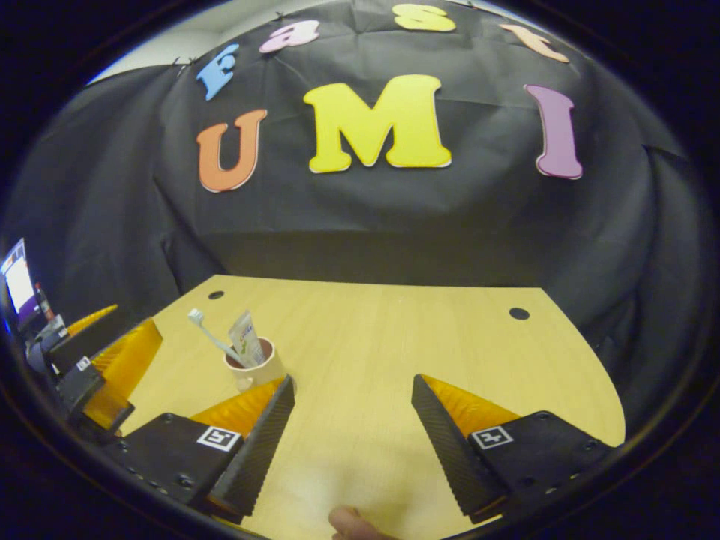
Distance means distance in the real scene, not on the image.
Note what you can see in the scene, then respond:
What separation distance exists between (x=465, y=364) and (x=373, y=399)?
0.171m

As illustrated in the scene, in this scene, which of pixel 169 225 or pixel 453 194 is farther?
pixel 169 225

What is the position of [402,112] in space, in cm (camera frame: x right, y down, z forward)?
(9.4, -39.1, 41.4)

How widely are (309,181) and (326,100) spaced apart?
24.8 centimetres

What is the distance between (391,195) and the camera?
1.660ft

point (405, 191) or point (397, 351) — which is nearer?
point (397, 351)

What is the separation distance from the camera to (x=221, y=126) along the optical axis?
1.666 ft

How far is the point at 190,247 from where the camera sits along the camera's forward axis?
659 millimetres

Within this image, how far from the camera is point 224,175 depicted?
22.31 inches

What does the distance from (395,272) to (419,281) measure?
2.66 inches

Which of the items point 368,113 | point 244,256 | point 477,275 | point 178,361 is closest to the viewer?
point 178,361

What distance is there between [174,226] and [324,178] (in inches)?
21.78

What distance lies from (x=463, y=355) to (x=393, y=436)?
0.679 feet

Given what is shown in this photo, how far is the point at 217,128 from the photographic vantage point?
1.672ft

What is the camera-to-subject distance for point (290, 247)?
0.623 m

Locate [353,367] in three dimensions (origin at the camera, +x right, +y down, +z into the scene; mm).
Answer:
(-10, 184, 369)

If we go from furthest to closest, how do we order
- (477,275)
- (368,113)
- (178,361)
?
(477,275)
(368,113)
(178,361)

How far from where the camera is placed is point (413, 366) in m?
0.364

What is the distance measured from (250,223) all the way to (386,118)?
467 mm

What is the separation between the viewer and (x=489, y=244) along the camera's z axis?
1.637 feet

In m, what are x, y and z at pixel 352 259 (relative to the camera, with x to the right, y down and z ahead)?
(-0.020, -0.029, 0.604)

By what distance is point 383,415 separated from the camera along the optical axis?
0.900 ft
